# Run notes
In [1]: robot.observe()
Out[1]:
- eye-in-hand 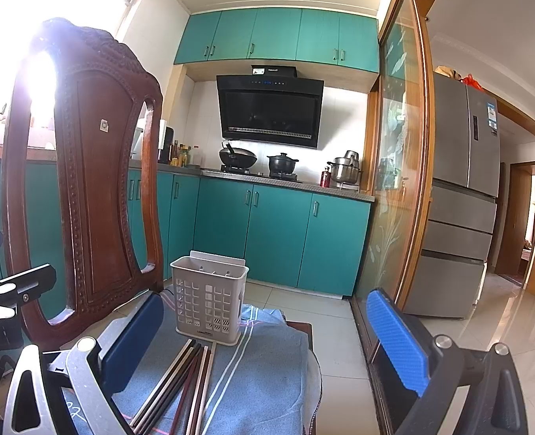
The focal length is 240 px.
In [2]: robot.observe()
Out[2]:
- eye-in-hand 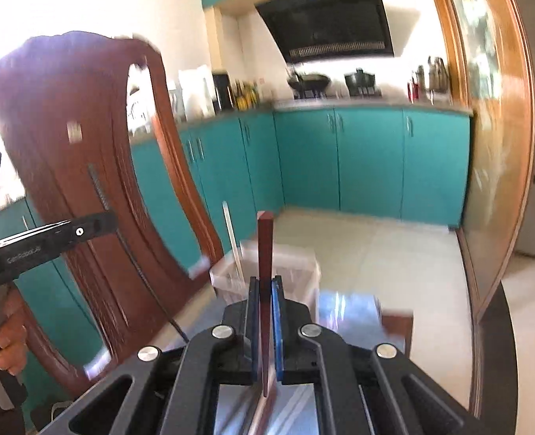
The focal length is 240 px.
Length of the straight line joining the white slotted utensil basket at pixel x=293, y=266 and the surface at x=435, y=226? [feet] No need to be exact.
Estimated: 5 feet.
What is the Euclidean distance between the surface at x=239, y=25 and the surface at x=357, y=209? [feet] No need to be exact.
They're about 6 feet apart.
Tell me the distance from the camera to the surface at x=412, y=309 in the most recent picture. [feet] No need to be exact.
The depth is 3 feet.
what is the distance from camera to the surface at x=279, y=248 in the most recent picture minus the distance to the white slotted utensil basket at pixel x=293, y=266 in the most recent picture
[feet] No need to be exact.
By about 4 feet.
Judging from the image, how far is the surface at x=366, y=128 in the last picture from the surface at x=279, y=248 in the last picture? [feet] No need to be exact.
About 3 feet.
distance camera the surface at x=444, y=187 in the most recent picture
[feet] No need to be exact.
Approximately 4 feet.
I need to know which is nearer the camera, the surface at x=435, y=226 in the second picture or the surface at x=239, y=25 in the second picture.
Closer: the surface at x=435, y=226 in the second picture
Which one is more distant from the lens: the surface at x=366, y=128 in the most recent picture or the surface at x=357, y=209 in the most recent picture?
The surface at x=357, y=209 in the most recent picture, by depth.
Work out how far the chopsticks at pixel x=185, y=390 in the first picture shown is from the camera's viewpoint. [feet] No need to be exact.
I'd estimate 1 foot.
